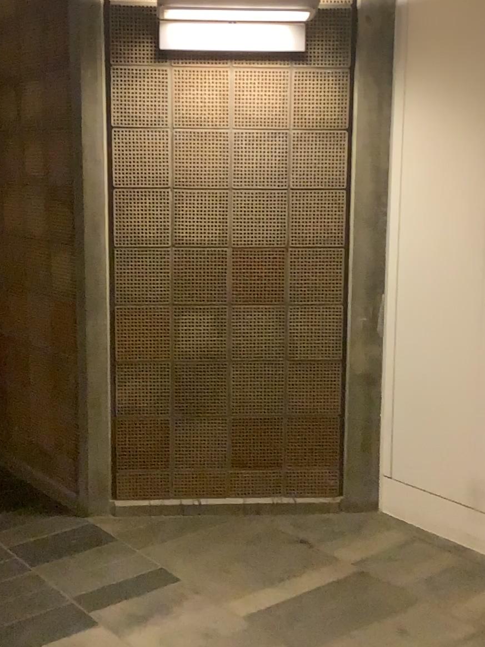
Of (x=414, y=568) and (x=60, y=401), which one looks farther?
(x=60, y=401)

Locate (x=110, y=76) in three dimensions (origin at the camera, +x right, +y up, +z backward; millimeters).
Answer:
(-550, 1028, -3641)

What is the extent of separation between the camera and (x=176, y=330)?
3.87 m

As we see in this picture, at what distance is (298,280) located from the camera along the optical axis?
3864mm

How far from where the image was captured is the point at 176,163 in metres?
3.73

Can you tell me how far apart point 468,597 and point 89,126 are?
7.71ft

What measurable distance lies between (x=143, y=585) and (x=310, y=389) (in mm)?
1162

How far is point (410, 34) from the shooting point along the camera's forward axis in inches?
143

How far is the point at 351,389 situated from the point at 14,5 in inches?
94.2

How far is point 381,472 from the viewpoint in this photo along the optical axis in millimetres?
4000

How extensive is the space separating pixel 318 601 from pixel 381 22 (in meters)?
2.31

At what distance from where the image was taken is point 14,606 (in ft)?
10.2

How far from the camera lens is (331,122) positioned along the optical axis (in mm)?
3757

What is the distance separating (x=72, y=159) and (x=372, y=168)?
1.28 meters

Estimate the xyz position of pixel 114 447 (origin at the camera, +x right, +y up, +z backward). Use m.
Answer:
(-0.57, -0.55, -3.94)

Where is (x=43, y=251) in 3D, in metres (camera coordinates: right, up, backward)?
(-0.93, 0.34, -4.12)

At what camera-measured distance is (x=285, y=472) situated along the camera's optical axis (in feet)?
13.2

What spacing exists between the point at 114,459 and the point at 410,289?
150 centimetres

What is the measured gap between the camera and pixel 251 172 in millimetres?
3769
